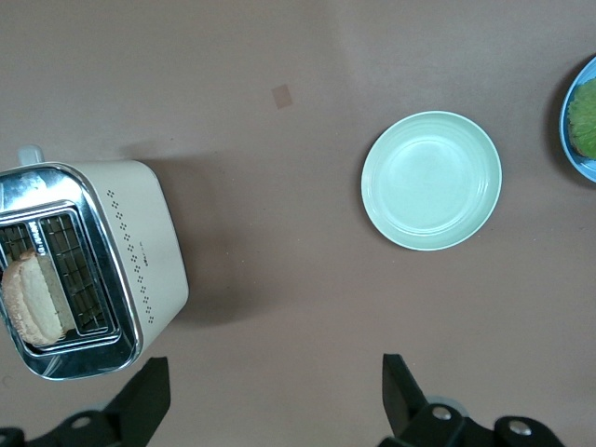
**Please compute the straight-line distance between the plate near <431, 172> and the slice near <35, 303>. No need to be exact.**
Around 0.52 meters

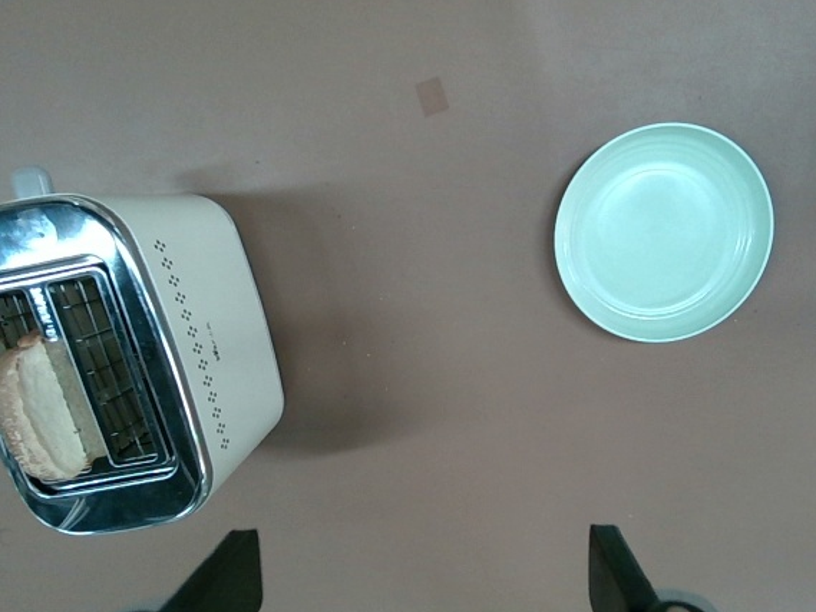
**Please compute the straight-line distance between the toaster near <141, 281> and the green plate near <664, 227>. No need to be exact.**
Around 0.44 meters

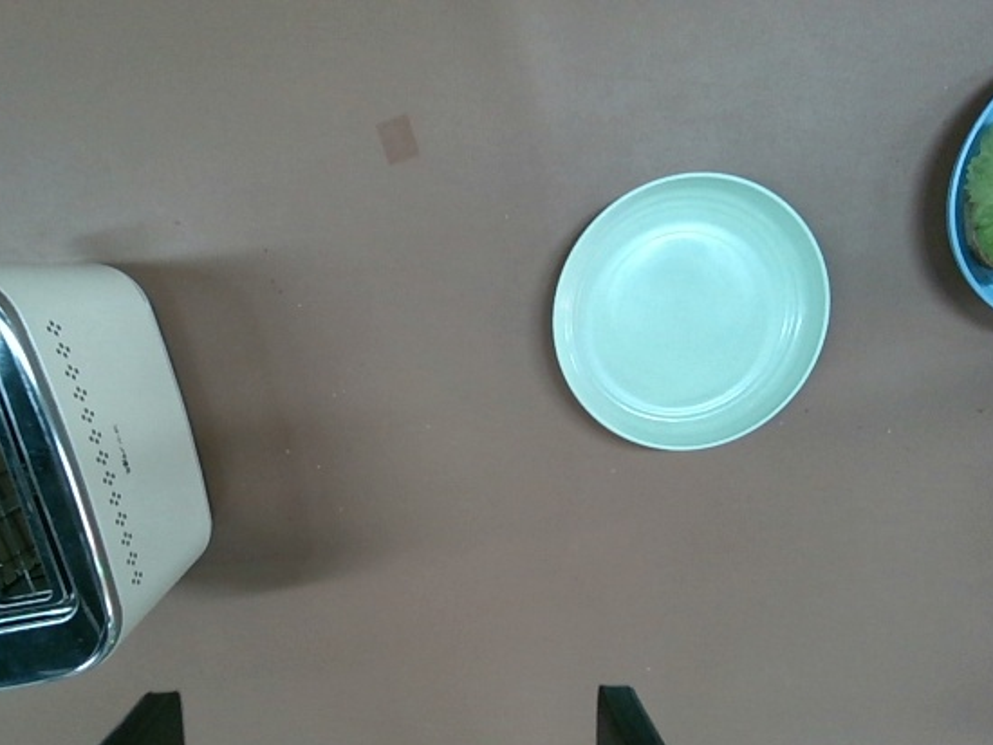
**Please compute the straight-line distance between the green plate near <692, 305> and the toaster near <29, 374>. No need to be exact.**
Around 0.44 meters

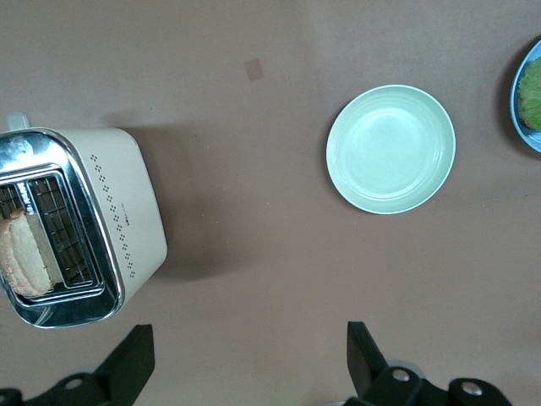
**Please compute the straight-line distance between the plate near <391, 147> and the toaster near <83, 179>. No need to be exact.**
Around 0.44 meters

